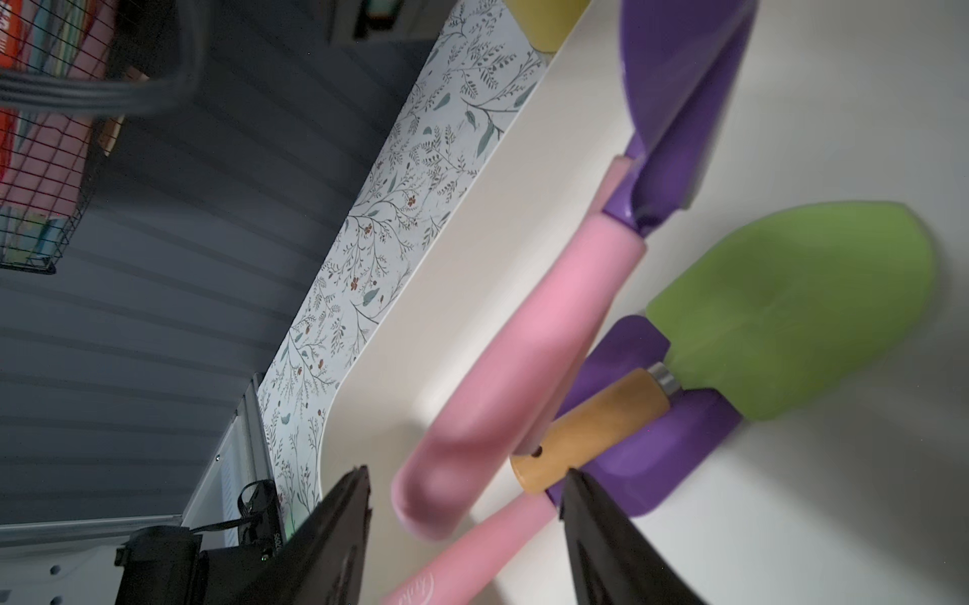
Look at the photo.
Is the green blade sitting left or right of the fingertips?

For the green blade, it's right.

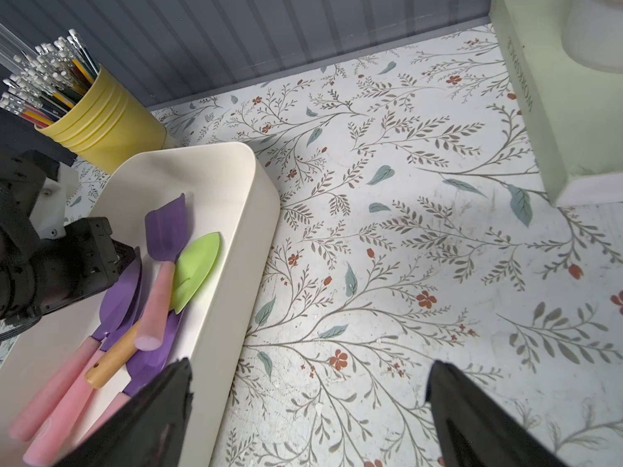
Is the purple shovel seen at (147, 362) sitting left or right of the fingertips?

For the purple shovel seen at (147, 362), it's left.

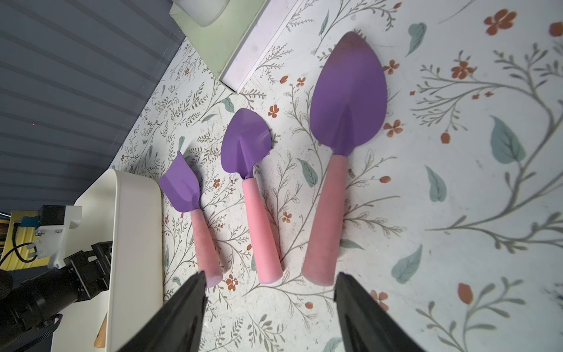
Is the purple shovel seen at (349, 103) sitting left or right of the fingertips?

For the purple shovel seen at (349, 103), it's right.

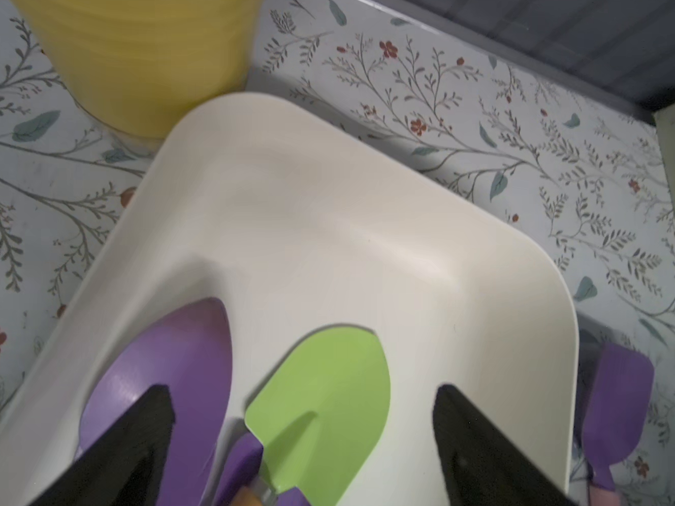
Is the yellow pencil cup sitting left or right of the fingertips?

For the yellow pencil cup, it's left.

